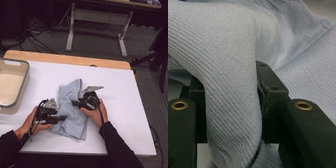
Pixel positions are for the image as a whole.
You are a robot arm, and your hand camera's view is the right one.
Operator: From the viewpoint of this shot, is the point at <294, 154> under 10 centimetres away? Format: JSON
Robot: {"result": true}
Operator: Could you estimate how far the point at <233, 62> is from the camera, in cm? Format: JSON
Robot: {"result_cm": 7.7}
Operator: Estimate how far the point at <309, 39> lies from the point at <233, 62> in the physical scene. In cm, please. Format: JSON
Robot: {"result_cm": 8.7}
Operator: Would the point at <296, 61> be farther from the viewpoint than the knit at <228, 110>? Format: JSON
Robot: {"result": true}
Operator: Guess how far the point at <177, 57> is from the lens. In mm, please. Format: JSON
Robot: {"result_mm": 75}
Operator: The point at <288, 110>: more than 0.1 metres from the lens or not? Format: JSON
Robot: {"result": false}
